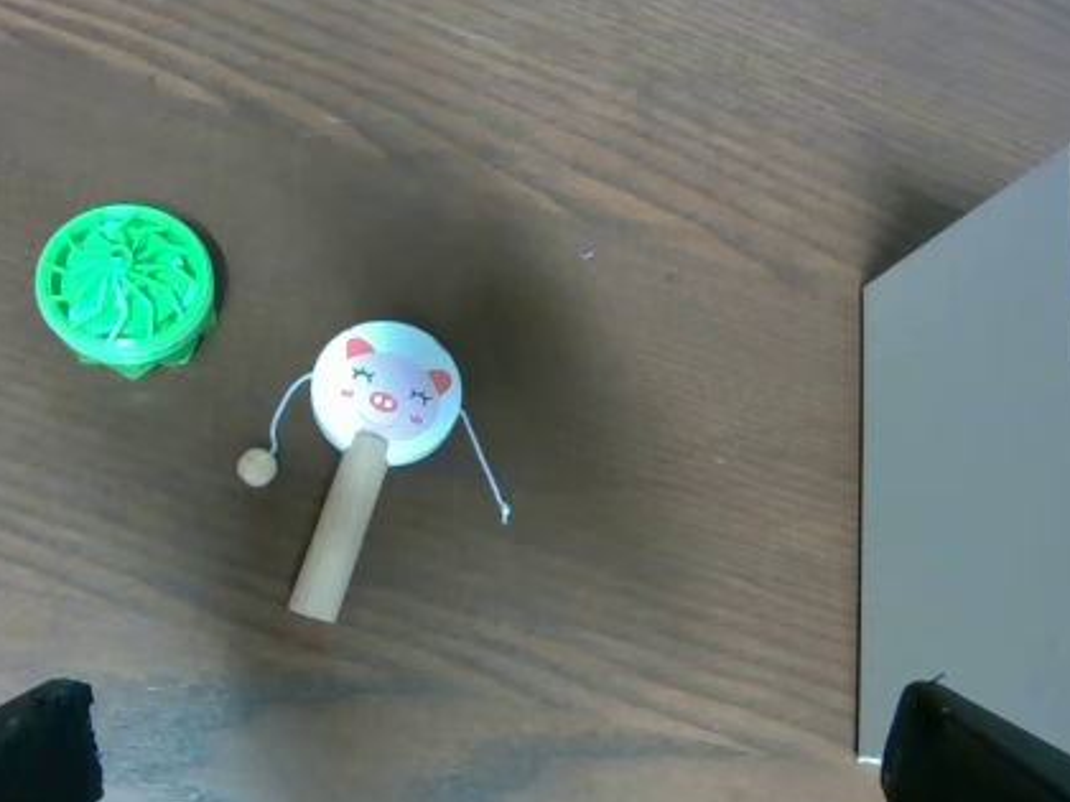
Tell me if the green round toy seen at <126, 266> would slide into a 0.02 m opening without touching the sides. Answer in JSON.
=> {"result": false}
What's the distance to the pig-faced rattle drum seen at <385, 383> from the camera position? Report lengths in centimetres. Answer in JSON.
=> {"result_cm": 27.5}
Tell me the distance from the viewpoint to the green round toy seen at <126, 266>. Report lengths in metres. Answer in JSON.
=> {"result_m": 0.252}
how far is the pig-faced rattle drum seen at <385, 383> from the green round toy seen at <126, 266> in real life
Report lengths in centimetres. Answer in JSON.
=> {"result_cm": 8.7}
